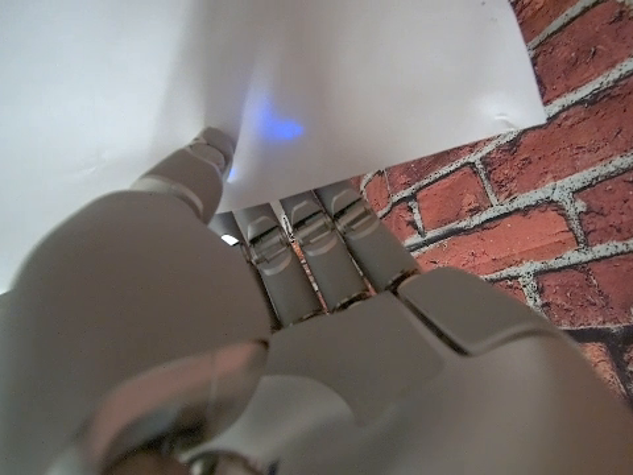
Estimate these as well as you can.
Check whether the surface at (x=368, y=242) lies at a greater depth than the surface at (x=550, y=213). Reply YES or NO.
NO.
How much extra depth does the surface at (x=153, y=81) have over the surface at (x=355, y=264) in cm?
The surface at (x=153, y=81) is farther by 3.2cm.
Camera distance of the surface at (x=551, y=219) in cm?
Its depth is about 32.0cm.
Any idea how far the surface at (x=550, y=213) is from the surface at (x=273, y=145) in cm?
Approximately 32.3cm.
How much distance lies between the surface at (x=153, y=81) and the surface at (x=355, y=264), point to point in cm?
12.6cm
